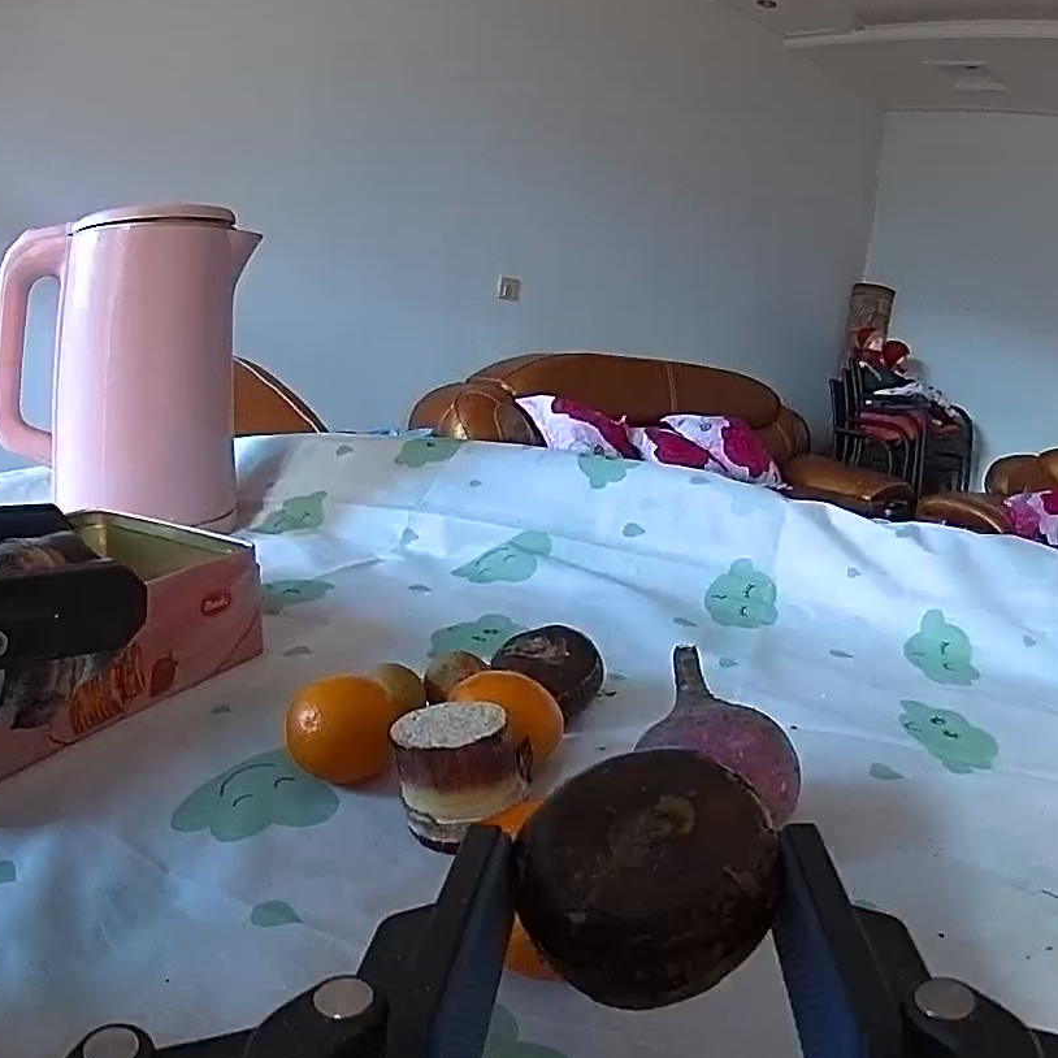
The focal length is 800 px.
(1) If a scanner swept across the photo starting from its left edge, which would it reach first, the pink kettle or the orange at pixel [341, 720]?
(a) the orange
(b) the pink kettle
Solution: b
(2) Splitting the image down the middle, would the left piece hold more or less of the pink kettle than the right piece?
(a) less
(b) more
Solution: b
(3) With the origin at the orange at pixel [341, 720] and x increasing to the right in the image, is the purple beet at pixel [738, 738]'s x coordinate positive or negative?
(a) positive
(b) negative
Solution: a
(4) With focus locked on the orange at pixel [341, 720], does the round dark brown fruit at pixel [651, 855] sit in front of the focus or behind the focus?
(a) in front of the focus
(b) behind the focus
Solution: a
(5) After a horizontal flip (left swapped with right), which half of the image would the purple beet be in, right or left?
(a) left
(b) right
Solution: a
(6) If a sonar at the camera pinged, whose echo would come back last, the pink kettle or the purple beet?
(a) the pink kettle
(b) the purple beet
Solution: a
